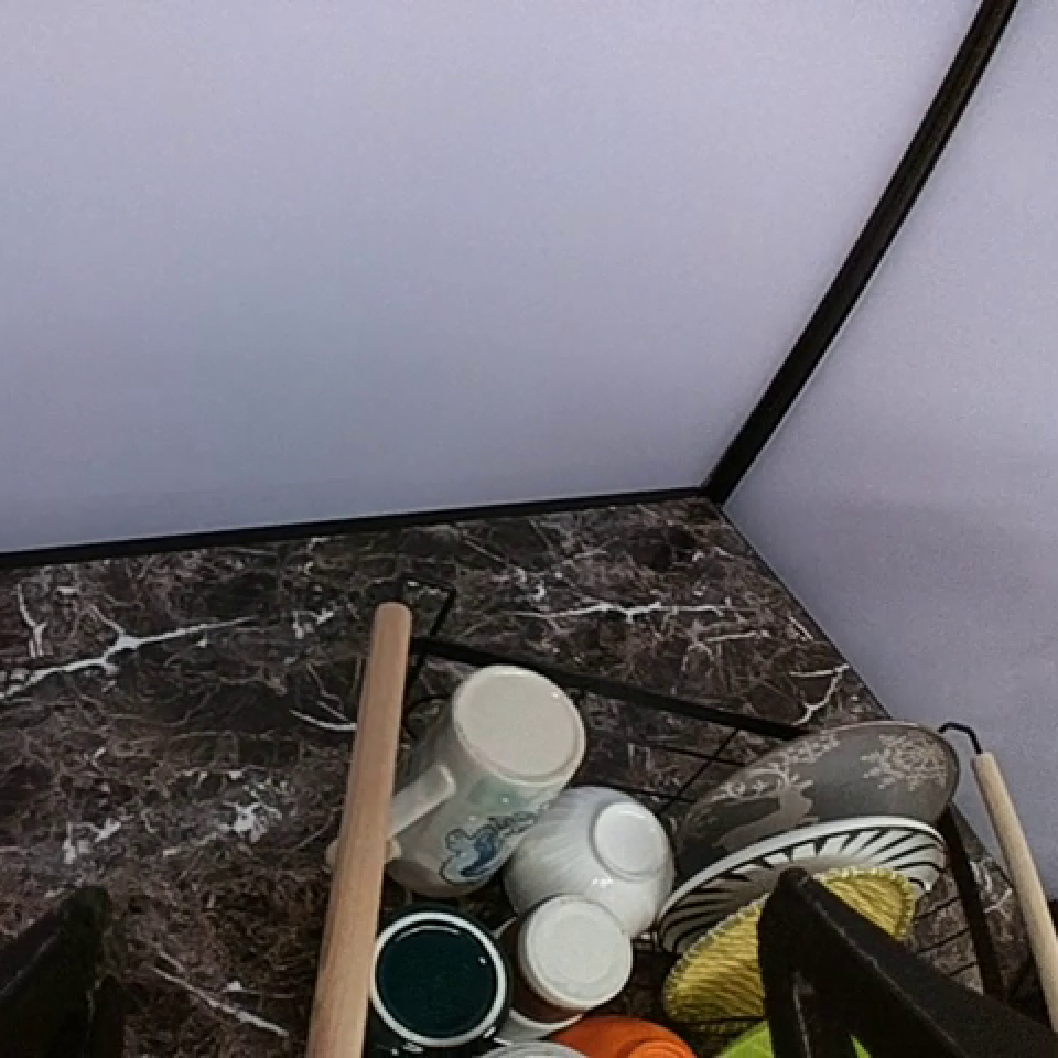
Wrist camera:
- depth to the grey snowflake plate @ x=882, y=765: 420 millimetres
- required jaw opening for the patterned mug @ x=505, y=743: 71 millimetres
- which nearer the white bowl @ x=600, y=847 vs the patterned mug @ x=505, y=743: the patterned mug
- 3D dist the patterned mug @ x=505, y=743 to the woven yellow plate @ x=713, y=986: 244 millimetres
